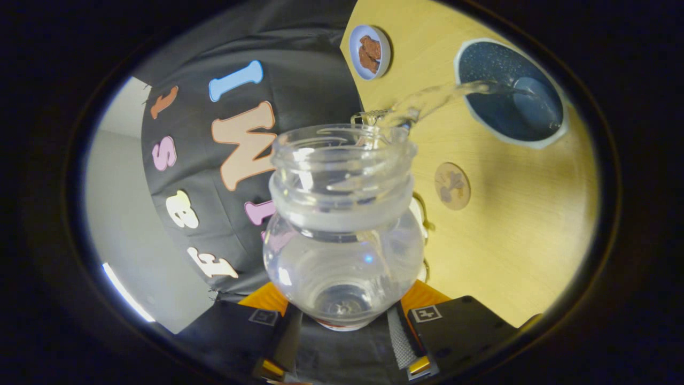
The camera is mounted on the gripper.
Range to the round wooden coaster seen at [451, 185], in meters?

0.247

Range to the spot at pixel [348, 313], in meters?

0.066

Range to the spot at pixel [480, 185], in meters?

0.187

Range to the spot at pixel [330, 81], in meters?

0.556

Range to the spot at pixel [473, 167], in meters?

0.190

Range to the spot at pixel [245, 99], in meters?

0.541

